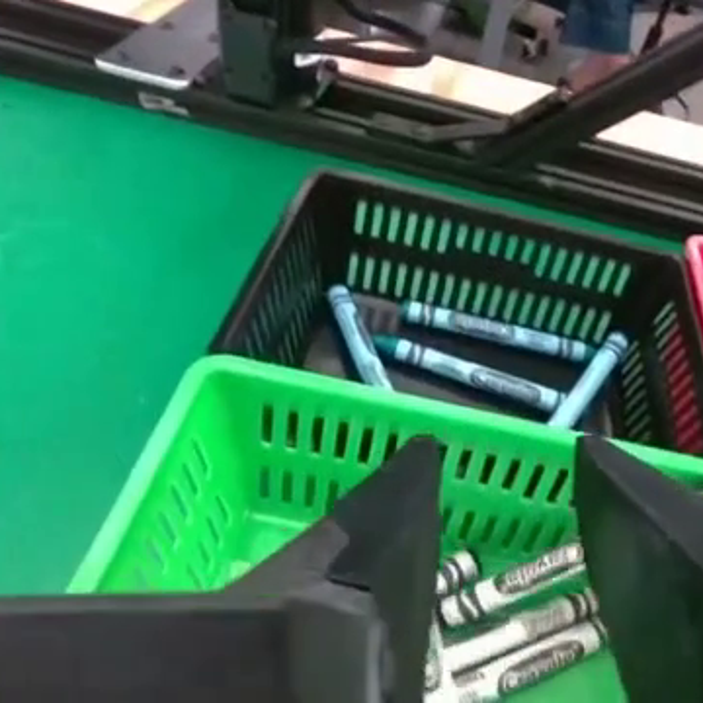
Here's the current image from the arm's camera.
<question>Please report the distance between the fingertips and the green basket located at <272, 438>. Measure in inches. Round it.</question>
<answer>Approximately 4 inches.</answer>
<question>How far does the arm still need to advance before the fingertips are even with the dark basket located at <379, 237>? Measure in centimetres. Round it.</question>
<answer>16 centimetres ahead.</answer>
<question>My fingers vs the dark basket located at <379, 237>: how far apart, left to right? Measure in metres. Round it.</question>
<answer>It comes to 0.04 metres left.</answer>
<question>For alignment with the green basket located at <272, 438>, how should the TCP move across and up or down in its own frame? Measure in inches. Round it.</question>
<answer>The gripper should go 2 inches left and 1 inch down.</answer>
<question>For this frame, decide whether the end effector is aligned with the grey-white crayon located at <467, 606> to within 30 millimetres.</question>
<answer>no</answer>
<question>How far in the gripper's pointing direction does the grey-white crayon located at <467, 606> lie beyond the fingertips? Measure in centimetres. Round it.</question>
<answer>5 centimetres in the pointing direction.</answer>
